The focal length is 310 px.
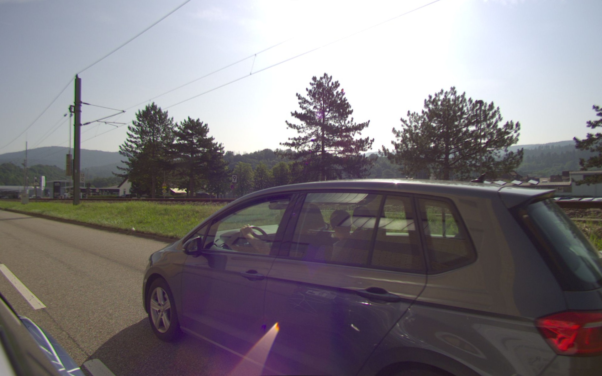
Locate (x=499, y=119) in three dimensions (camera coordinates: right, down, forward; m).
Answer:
(14.41, -4.63, 22.15)

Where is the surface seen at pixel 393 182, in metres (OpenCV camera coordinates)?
(0.56, -0.03, 1.82)

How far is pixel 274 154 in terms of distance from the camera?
31381mm

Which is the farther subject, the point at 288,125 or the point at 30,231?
the point at 288,125

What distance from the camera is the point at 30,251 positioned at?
813cm

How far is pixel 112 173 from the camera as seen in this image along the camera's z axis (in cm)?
5188

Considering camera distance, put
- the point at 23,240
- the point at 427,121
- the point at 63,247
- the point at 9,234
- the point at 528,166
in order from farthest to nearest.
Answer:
the point at 427,121 > the point at 9,234 > the point at 23,240 > the point at 63,247 > the point at 528,166

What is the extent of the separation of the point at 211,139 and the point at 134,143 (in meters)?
19.3

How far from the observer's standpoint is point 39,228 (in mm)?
13807

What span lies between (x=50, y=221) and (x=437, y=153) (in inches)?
923

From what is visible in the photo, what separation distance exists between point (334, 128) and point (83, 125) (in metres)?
20.3

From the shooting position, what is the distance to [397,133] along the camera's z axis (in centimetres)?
2305

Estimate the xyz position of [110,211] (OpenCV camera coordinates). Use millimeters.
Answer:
(-9688, 1224, 16295)

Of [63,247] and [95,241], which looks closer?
[63,247]

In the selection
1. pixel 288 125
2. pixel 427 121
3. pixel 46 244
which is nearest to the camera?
pixel 46 244

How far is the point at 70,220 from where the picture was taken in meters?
16.4

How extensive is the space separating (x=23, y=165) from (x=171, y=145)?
54.7 feet

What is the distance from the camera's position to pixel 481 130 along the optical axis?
22909 mm

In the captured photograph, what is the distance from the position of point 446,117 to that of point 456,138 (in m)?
2.27

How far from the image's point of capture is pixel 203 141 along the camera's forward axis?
44.6 m

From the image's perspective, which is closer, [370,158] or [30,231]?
[30,231]

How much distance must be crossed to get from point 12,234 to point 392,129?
21.9 meters

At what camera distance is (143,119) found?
171 ft
